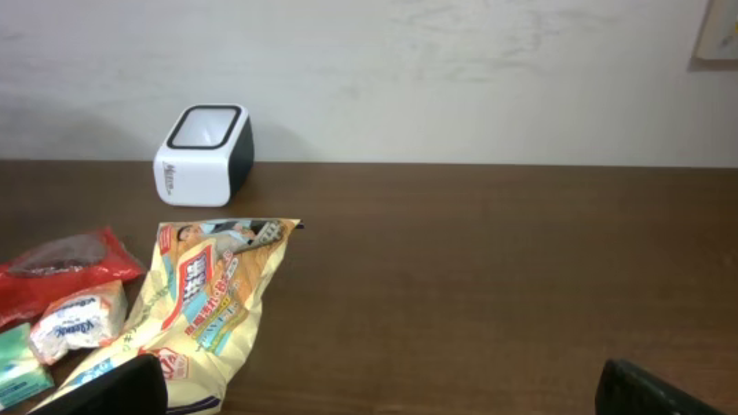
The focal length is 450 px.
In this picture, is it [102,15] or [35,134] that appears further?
[35,134]

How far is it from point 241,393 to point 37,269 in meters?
0.206

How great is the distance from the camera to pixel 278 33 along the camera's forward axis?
0.569 m

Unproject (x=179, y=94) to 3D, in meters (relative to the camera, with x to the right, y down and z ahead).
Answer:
(-0.260, -0.155, 0.621)

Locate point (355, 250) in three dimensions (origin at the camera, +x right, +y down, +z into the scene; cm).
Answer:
(-1.3, 4.2, 44.3)

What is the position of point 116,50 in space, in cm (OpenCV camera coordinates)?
(-33.5, -20.8, 60.0)

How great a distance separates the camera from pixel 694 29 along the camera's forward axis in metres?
0.516

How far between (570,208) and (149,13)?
569mm

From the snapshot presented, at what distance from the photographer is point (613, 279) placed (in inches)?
15.38

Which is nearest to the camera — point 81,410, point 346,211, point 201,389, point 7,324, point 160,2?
point 81,410

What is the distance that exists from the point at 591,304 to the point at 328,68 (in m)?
0.415

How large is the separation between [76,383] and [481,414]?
0.806 ft

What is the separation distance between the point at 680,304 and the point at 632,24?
342 mm

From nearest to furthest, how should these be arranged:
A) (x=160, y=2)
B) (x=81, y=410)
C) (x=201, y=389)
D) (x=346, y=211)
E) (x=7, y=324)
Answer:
(x=81, y=410), (x=201, y=389), (x=7, y=324), (x=346, y=211), (x=160, y=2)

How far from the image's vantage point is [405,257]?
430mm

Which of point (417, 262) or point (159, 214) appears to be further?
point (159, 214)

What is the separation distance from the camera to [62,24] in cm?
59.0

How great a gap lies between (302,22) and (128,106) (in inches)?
11.06

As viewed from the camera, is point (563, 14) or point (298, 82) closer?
point (563, 14)

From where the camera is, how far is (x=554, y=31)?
0.534m

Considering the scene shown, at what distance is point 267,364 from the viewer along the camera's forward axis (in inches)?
12.52

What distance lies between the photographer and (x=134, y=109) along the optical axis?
638 mm

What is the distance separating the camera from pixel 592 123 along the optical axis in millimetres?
583
